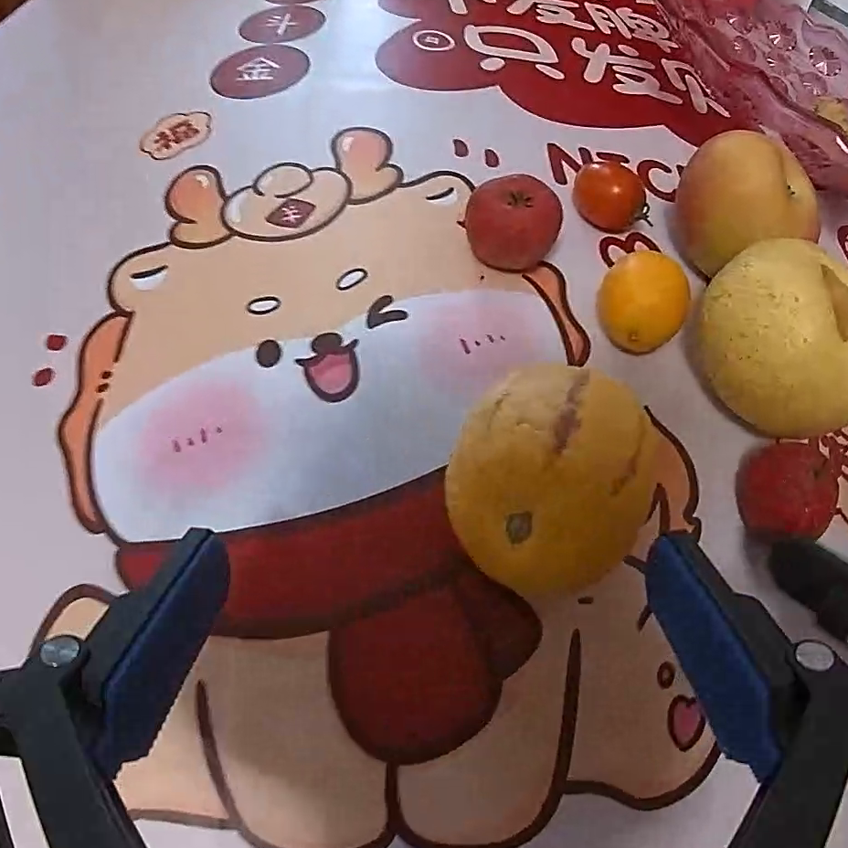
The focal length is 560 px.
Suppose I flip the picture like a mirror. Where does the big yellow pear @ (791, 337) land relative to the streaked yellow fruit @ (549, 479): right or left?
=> Left
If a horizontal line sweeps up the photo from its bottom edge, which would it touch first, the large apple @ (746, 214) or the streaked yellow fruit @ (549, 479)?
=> The streaked yellow fruit
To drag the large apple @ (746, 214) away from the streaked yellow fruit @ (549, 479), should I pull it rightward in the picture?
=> Yes
